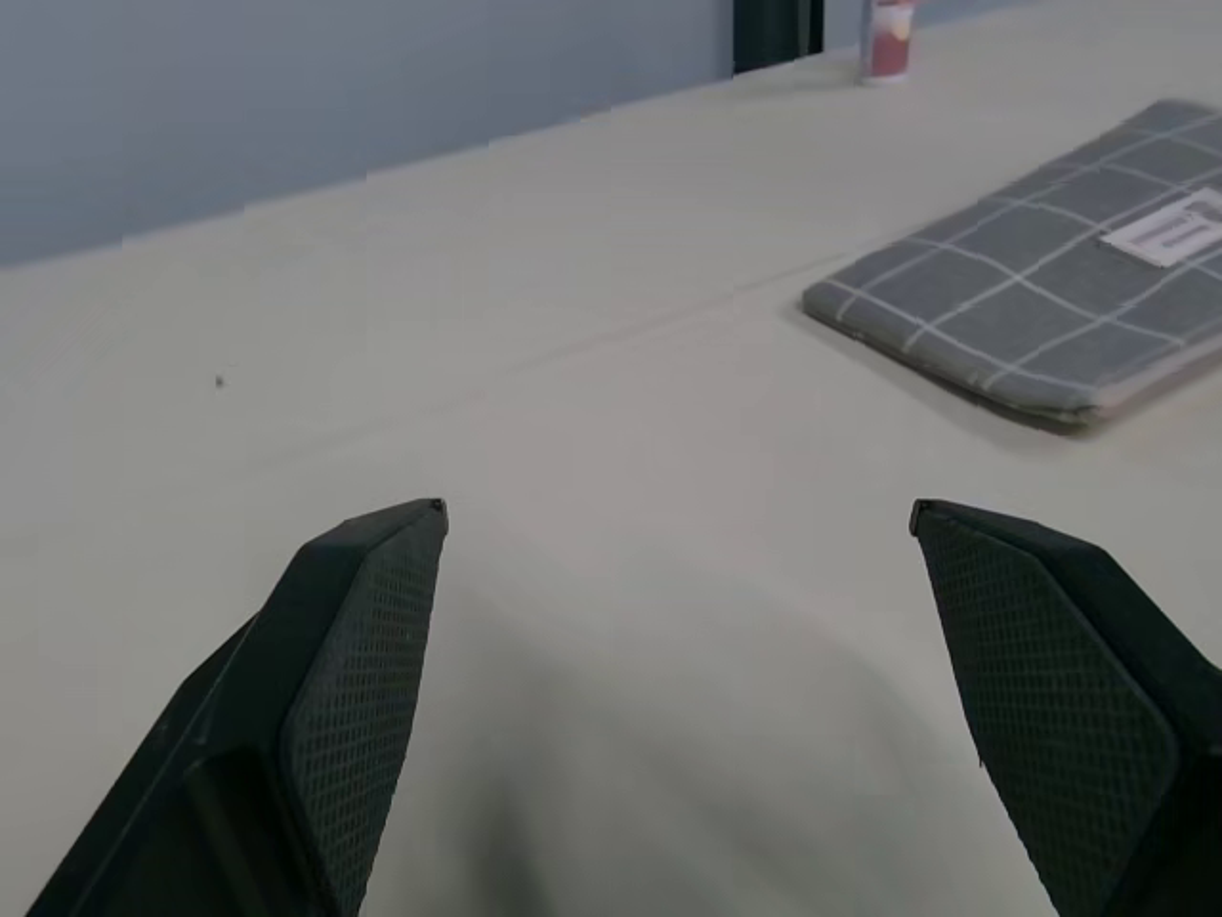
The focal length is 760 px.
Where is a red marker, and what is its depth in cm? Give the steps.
Location: (884, 39)
Opposite edges: (862, 42), (909, 42)
Size in the image = 909 - 862 = 47 px
Actual size ≈ 3.8 cm
Depth = focal length × actual size / size in the image = 760 × 3.8 / 47 = 61.4 cm
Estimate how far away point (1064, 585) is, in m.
0.071
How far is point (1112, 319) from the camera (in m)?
0.267
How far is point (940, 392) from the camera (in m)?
0.261
